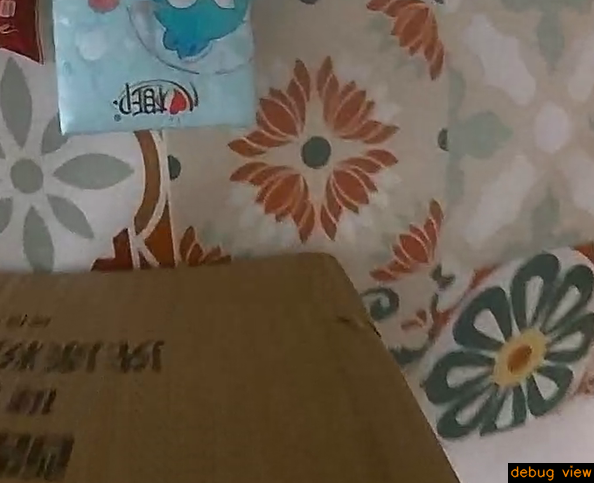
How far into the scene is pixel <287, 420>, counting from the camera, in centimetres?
10.0
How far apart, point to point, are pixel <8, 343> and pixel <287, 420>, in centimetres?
7.2
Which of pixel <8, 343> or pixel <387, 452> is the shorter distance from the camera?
pixel <387, 452>
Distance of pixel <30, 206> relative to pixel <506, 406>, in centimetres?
22.1
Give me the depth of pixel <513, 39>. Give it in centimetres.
17.0
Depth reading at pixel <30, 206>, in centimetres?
15.9
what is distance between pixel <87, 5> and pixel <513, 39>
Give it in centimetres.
14.2
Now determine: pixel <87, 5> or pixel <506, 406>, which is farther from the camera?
pixel <506, 406>
